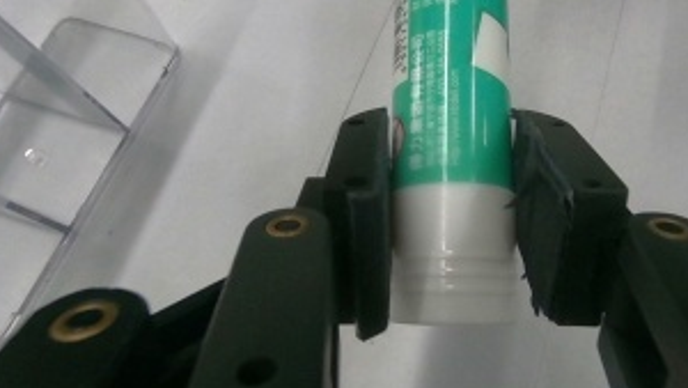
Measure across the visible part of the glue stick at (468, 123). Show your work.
True size ≈ 2.1 cm
Edges: (395, 123), (510, 123)
Size in the image = 510 - 395 = 115 px
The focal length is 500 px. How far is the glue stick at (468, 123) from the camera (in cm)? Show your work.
Distance from the camera = focal length · true size / size in the image = 500 · 2.1 / 115 = 9.1 cm
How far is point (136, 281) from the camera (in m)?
0.167
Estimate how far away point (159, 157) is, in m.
0.184
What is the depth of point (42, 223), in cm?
17.2
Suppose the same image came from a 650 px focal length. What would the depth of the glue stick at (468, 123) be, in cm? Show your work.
Distance from the camera = focal length · true size / size in the image = 650 · 2.1 / 115 = 11.9 cm
